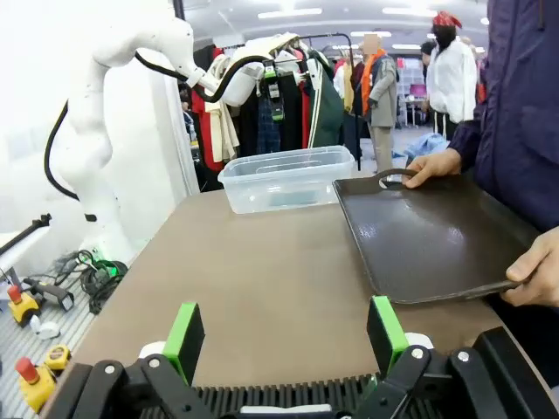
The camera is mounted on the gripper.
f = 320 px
Depth to the box at pixel (284, 179), please. A rough figure will do.
=> roughly 70 centimetres
Report the depth value at the spot at pixel (231, 298). A rough figure will do.
=> roughly 47 centimetres
Okay, the spot at pixel (36, 73) versus the spot at pixel (332, 307): which one's closer to the camera?
=> the spot at pixel (332, 307)
How far away does the spot at pixel (254, 138) sit from the point where this was shot? A rough figure will do.
=> roughly 194 centimetres
how far is the box at pixel (284, 179) from the spot at pixel (435, 147) in real life
A rough figure will do.
=> roughly 146 centimetres
Taking 100 centimetres as the threshold, is the spot at pixel (167, 124) beyond it from the camera? (Y/N)
=> Y
